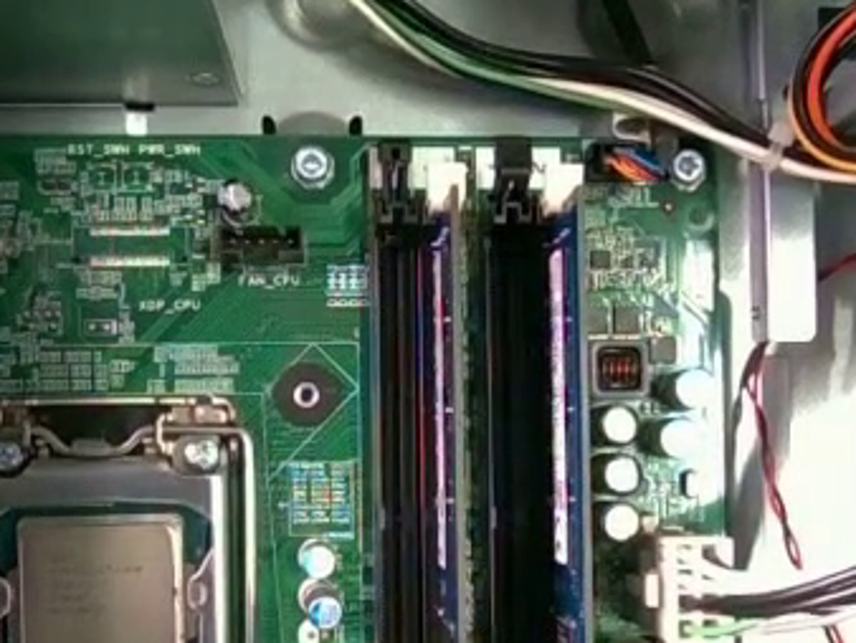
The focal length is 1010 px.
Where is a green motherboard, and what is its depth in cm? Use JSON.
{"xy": [105, 272], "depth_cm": 18.9}
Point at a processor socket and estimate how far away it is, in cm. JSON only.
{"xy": [105, 601], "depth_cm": 18.2}
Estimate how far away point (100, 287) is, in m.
0.19
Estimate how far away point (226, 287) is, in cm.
19.0
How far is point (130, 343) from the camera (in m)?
0.19
